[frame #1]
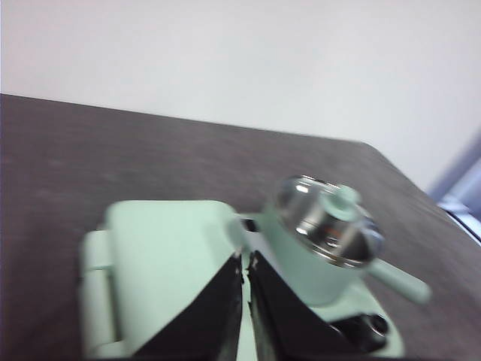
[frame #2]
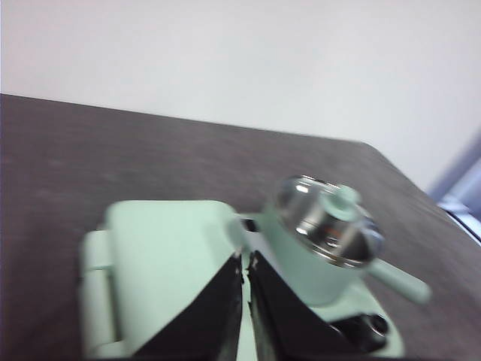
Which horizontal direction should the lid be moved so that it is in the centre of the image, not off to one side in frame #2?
left

